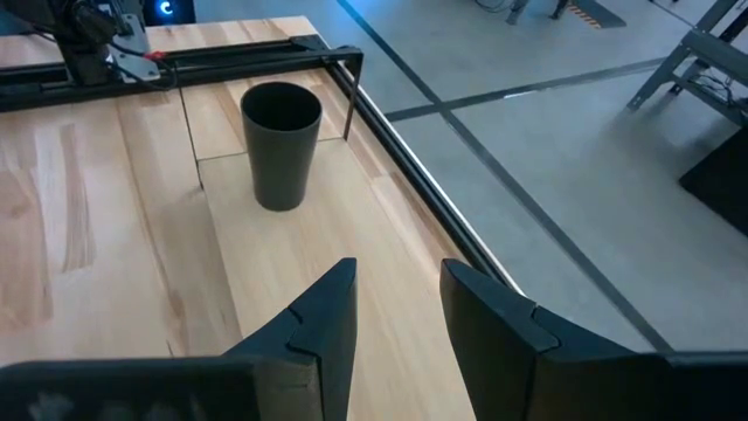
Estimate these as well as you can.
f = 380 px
### Q: fingertip offset to the black tumbler at pixel (282,109) in gripper frame?
To get to the black tumbler at pixel (282,109): 10.6 cm left, 1.3 cm up and 31.6 cm forward.

